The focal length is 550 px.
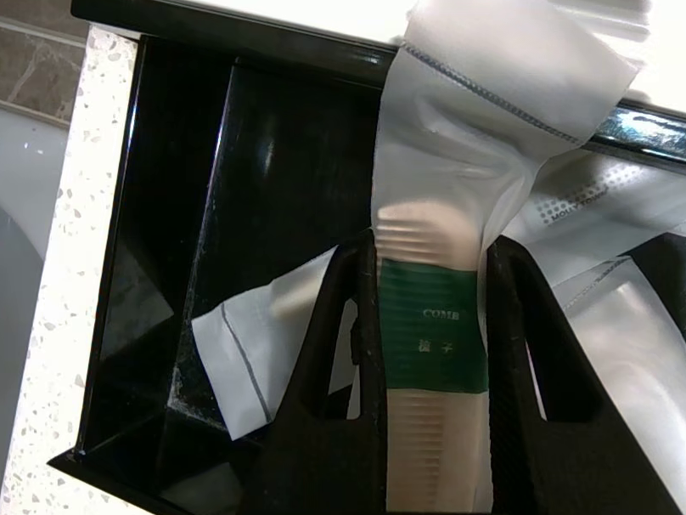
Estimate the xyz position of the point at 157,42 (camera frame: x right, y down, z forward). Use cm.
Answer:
(-4.3, -5.0, 13.3)

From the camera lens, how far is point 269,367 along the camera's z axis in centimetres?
17.5

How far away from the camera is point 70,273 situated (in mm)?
218

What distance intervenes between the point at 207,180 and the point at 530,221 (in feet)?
0.333

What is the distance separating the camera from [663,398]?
130 millimetres

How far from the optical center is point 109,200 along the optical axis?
8.25 inches

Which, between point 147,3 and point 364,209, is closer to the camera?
point 147,3

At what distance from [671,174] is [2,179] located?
569 millimetres

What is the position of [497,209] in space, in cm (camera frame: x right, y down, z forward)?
(3.6, -1.1, 12.5)

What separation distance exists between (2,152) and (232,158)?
1.480 feet

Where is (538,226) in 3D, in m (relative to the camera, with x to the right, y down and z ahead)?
(0.050, -0.008, 0.138)

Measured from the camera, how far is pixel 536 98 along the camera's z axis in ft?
0.338

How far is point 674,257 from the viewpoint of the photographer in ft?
0.451

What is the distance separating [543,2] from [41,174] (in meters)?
0.522

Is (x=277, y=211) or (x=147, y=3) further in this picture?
(x=277, y=211)

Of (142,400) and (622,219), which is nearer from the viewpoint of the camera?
(622,219)

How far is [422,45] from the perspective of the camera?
4.18 inches

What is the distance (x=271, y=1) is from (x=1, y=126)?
1.670ft

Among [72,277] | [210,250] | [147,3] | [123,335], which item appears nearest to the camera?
[147,3]

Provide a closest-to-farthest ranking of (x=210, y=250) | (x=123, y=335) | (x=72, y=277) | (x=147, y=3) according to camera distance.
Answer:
(x=147, y=3) → (x=123, y=335) → (x=210, y=250) → (x=72, y=277)

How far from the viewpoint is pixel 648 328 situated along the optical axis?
135mm

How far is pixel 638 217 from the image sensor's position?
0.132m

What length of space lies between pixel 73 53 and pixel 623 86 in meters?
0.552
